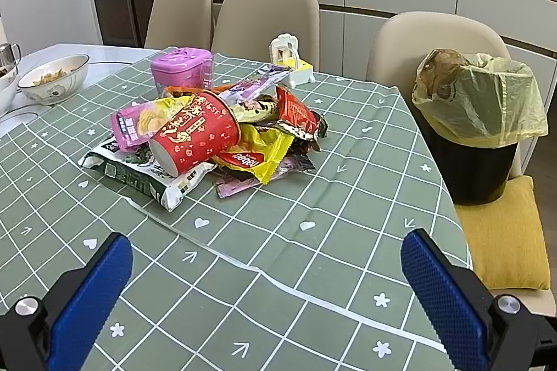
[request] Would the yellow liner mostly fit inside a crop of the image's left half?
[reply] No.
[request] In the picture, if the red paper cup slid a little to the right, would the sideways gap between the red paper cup and the yellow liner widen?
[reply] No.
[request] If this image were projected onto a see-through screen, is the pink box seen at (181, 69) on the left or right for viewers behind the screen?
[reply] Right.
